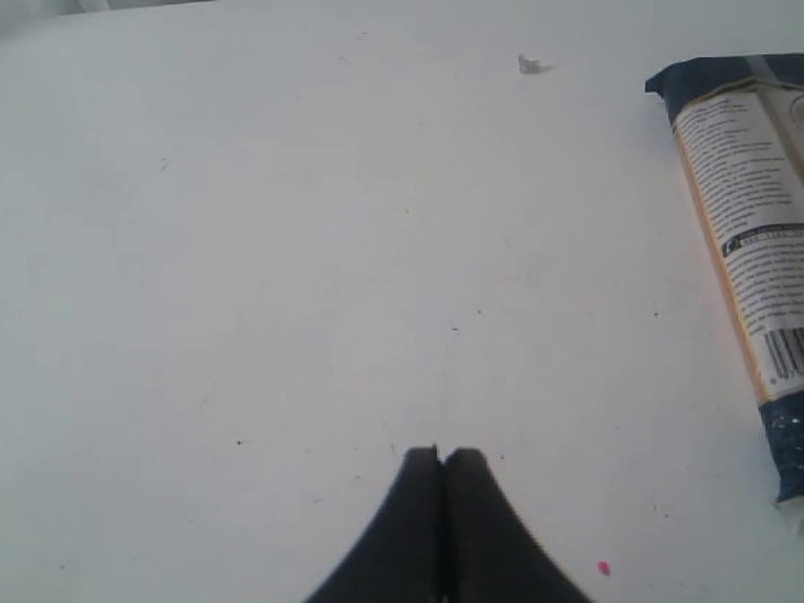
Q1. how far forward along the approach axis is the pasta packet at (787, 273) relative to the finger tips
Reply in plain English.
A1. Looking down the gripper's axis, the fingertips are behind the pasta packet at (787, 273) by 19.3 centimeters.

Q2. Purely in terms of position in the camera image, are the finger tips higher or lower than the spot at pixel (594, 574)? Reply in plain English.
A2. The finger tips are higher in the camera image.

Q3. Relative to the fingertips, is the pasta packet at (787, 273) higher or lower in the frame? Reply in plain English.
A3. In the frame, the pasta packet at (787, 273) appears higher than the fingertips.

